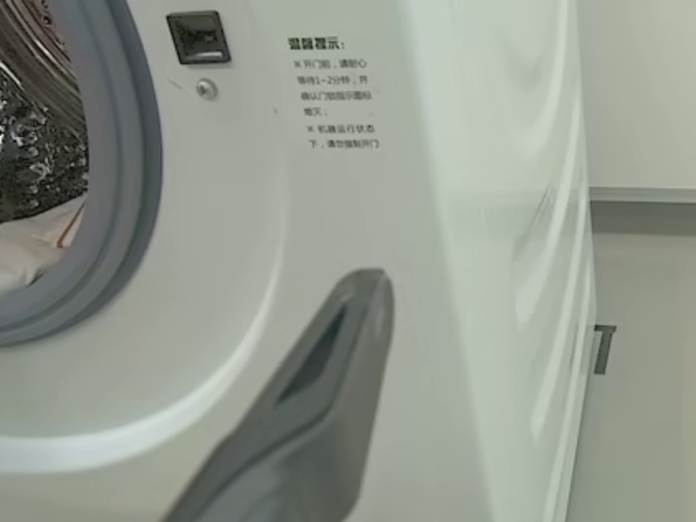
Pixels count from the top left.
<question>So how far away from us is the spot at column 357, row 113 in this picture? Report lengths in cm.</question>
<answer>31.8 centimeters</answer>
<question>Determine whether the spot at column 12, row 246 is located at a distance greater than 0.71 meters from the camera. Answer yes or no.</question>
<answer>no</answer>
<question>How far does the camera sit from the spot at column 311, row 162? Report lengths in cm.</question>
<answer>33.5 centimeters</answer>
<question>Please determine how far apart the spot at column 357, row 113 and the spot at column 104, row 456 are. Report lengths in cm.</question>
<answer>26.9 centimeters</answer>
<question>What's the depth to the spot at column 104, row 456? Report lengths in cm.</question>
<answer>48.1 centimeters</answer>
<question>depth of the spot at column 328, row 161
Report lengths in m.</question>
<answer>0.332 meters</answer>
